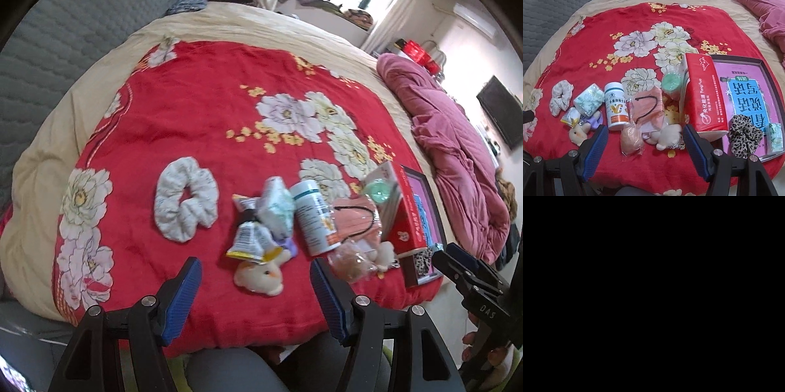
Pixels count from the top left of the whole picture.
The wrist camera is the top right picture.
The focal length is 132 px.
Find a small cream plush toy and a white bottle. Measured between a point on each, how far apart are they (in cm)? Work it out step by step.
Small cream plush toy: pixel (578, 134), depth ≈ 25.9 cm
White bottle: pixel (616, 106), depth ≈ 27.7 cm
Gap across the image ≈ 11.1 cm
Depth gap = 27.7 - 25.9 = 1.8 cm
Total distance = √(gap across the image² + depth gap²) = √(11.1² + 1.8²) = 11.2 cm
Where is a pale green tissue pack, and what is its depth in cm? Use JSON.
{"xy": [589, 100], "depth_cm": 28.5}
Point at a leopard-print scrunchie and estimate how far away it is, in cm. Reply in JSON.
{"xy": [744, 135], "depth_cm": 20.6}
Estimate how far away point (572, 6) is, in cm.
80.9
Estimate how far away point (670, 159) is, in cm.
22.3
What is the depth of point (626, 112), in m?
0.282
